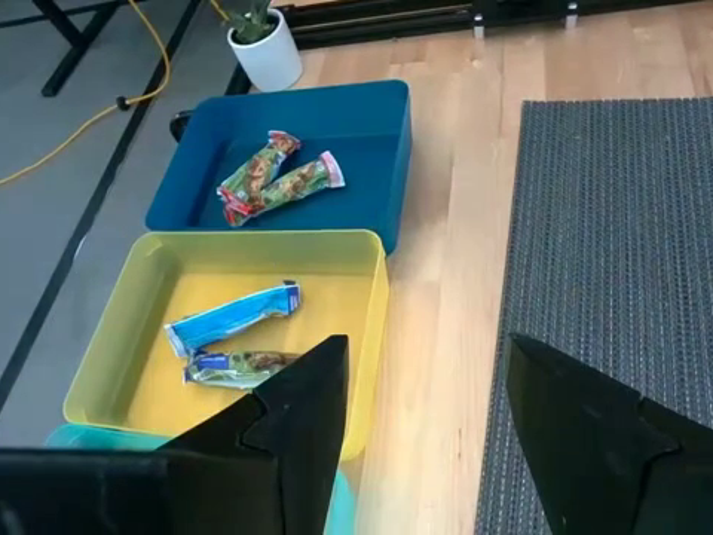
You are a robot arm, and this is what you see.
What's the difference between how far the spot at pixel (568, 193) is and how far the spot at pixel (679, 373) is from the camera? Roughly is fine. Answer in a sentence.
The depth offset of the spot at pixel (568, 193) relative to the spot at pixel (679, 373) is 10 centimeters.
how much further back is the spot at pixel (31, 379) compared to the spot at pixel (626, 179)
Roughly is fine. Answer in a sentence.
The camera's distance to the spot at pixel (31, 379) is greater than its distance to the spot at pixel (626, 179) by 119 centimeters.
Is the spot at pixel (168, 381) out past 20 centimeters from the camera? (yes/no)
Yes.
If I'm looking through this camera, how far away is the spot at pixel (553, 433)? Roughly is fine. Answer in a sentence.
From the lens, the spot at pixel (553, 433) is about 8 centimeters away.
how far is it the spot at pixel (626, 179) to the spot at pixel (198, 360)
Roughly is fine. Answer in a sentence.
Between the spot at pixel (626, 179) and the spot at pixel (198, 360), the distance is 44 centimeters.
